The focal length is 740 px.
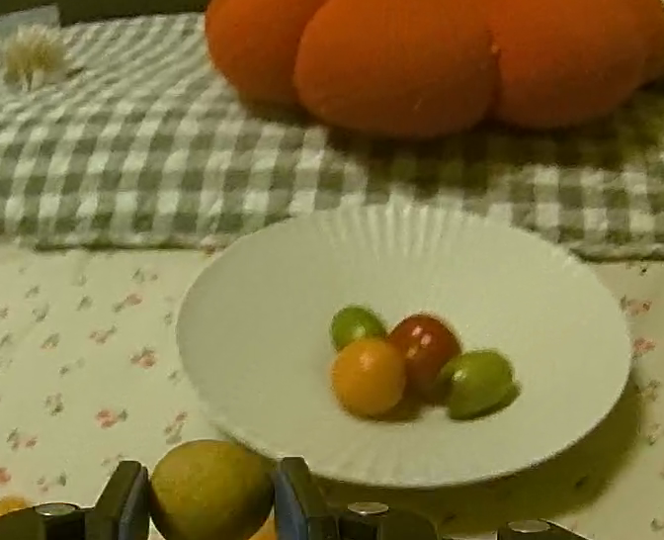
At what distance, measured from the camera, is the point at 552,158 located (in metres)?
0.462

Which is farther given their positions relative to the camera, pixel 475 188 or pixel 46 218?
pixel 46 218

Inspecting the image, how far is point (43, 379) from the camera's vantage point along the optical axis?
1.220 feet

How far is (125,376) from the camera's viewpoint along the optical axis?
370 millimetres

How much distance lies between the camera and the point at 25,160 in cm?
50.7

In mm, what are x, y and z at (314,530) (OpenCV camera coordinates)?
(-2, 37, 100)

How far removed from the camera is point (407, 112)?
1.429 ft

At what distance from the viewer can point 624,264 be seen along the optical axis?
0.408 m

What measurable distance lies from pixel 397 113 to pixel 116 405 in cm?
23.5

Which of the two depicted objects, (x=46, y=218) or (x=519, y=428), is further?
(x=46, y=218)

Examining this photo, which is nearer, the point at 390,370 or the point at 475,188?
the point at 390,370

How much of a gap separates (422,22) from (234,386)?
0.823 feet

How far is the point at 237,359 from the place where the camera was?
0.331m

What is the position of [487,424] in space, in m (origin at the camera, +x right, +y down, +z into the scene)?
(0.067, 0.064, 0.302)

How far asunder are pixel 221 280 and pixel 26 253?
20.4cm

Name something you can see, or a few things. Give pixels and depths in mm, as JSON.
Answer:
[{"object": "darker greenish-brown fruit", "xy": [211, 497], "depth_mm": 122}, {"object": "orange", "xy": [370, 376], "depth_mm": 312}, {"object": "red fruit", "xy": [424, 346], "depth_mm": 323}]

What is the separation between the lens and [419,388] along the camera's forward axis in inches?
12.69

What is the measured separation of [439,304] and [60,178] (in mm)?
283
